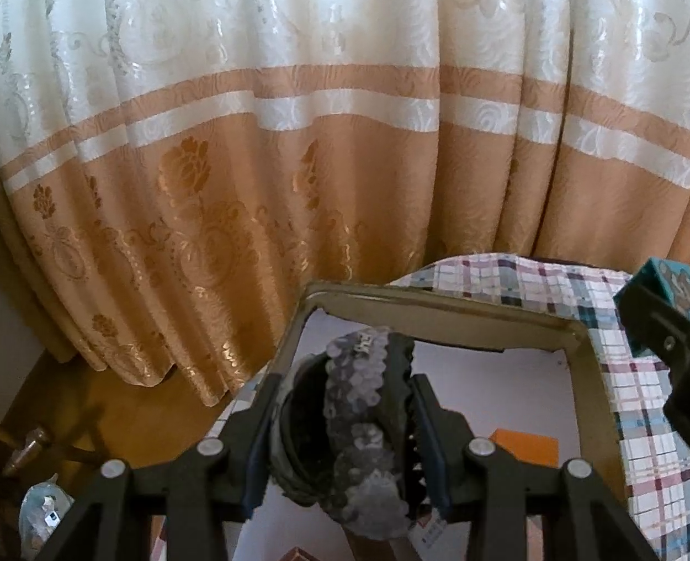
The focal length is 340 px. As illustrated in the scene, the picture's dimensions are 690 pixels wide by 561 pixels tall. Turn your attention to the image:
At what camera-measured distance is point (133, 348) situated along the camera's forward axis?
2.417 ft

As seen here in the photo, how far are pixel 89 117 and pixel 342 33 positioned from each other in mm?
372

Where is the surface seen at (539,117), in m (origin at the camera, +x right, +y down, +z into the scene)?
(0.191, -0.164, 0.265)

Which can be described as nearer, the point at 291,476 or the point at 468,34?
the point at 291,476

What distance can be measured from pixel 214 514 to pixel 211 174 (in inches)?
17.87

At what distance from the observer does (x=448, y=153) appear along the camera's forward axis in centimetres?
33.4

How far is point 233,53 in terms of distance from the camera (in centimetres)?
34.3

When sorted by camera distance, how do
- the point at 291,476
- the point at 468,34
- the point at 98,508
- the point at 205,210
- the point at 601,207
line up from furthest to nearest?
1. the point at 205,210
2. the point at 601,207
3. the point at 468,34
4. the point at 291,476
5. the point at 98,508

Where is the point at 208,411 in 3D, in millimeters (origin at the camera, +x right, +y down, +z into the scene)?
(-369, 349, 811)

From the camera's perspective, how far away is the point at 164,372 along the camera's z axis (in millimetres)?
845

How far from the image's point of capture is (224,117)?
1.302ft

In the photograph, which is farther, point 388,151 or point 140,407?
point 140,407

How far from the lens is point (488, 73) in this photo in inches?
10.23

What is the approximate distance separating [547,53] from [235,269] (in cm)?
52.3

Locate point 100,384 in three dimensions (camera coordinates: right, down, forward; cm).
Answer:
(-80.3, 32.6, 85.3)

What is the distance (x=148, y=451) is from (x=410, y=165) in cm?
91.4

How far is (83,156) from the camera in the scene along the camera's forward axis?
37.4 centimetres

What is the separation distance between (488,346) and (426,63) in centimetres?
25.0

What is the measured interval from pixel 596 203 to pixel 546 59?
16.6 centimetres

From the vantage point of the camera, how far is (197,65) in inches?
13.26

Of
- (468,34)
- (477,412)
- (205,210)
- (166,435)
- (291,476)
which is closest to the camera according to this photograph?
(291,476)

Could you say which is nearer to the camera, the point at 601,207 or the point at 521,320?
the point at 521,320

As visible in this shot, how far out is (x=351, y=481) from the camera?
0.256 feet
